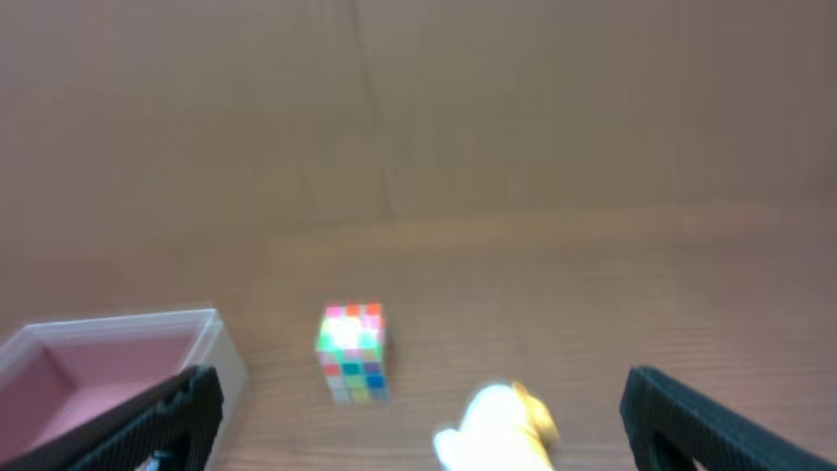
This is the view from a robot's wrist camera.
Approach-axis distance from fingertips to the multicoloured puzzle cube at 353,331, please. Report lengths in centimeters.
Roughly 24.5 centimeters.
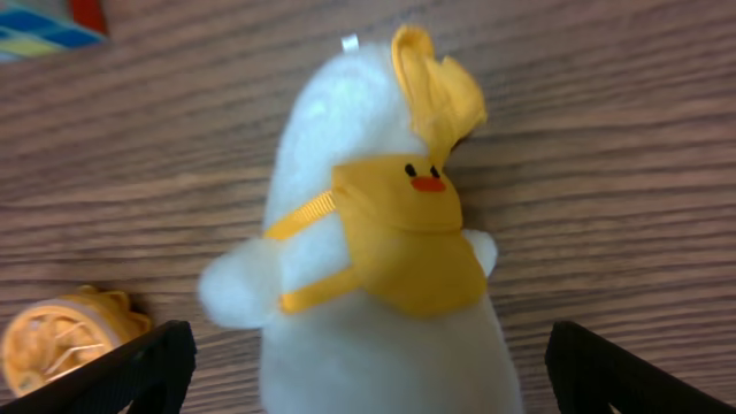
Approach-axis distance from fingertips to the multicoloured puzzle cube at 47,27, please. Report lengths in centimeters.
Roughly 7.4 centimeters.
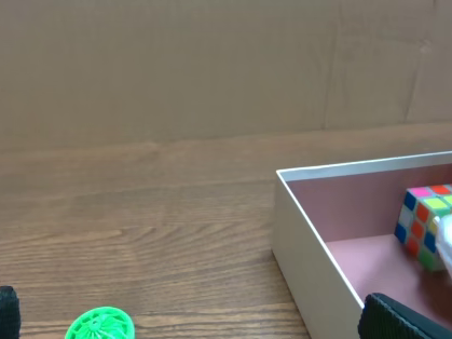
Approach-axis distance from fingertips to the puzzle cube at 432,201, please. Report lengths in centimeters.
Roughly 20.0 centimeters.
